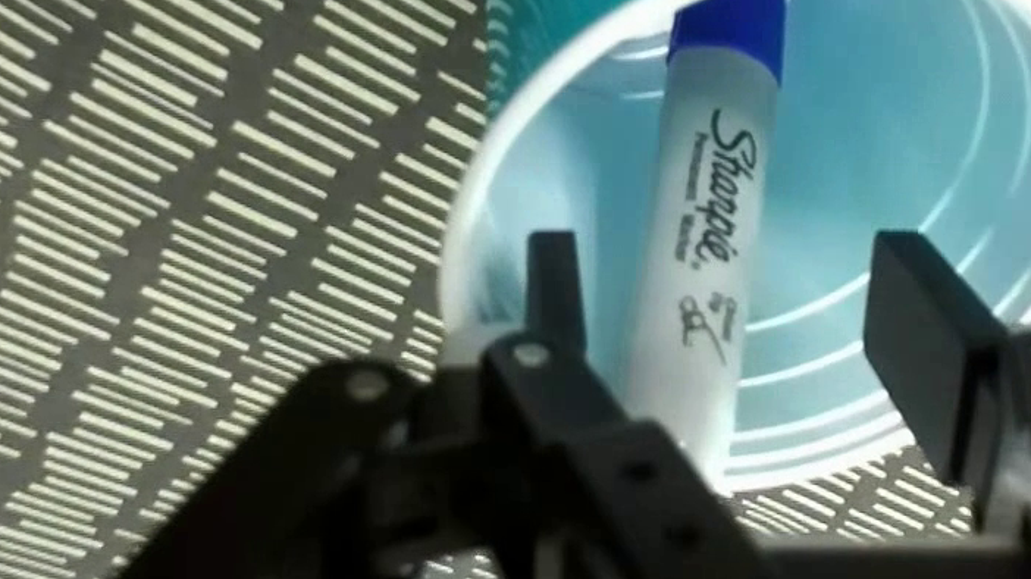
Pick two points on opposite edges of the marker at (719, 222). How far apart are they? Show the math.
Physical span ≈ 1.7 cm
Edges: (651, 213), (757, 228)
Span in the image = √((757 - 651)² + (228 - 213)²) = 107 px
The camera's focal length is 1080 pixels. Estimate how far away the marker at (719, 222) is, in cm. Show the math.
Depth = focal length · physical span / span in the image = 1080 · 1.7 / 107 = 17.2 cm
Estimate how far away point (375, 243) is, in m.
0.283
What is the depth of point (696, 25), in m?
0.193
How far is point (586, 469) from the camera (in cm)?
9.6
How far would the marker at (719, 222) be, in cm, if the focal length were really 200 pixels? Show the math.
Depth = focal length · physical span / span in the image = 200 · 1.7 / 107 = 3.2 cm
